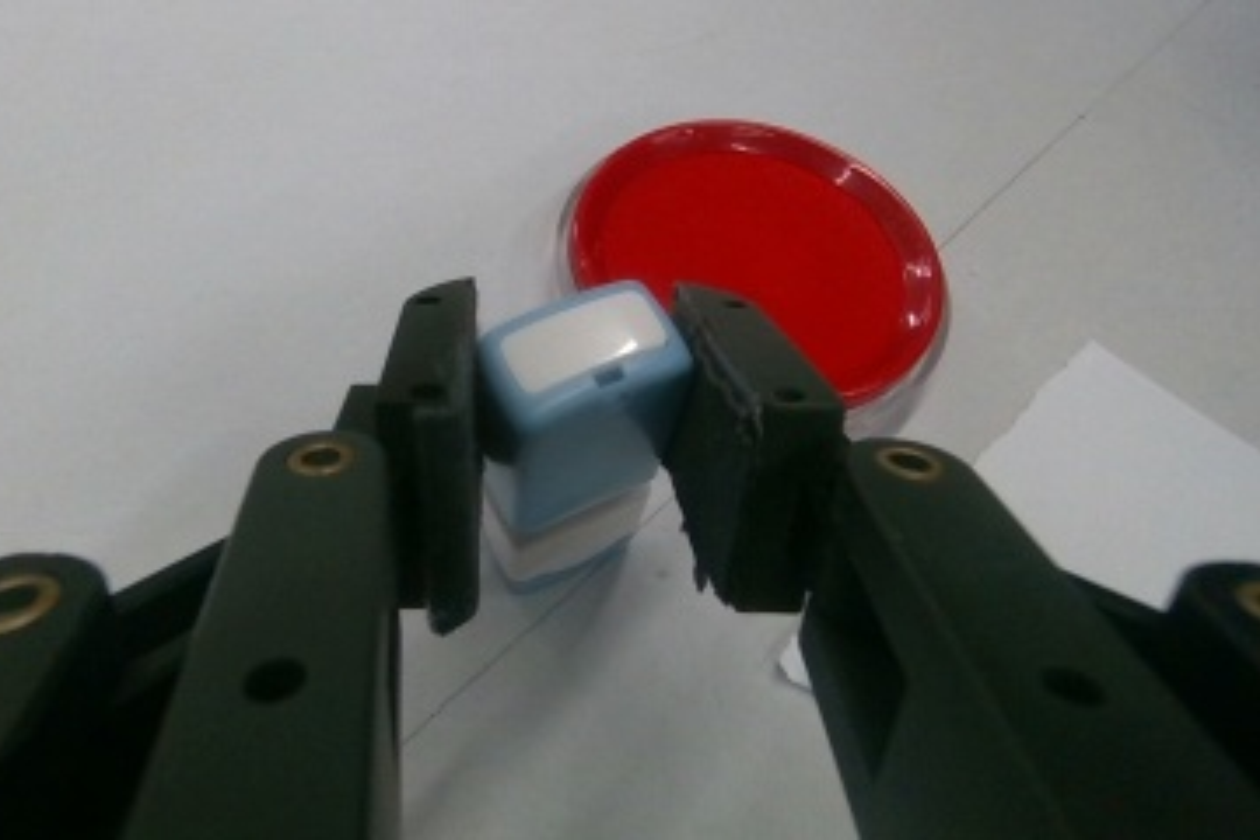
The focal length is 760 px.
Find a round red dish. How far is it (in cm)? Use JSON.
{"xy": [726, 204], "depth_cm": 16.1}
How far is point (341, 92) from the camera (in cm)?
19.1
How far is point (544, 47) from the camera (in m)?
0.205
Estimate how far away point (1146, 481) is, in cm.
14.8
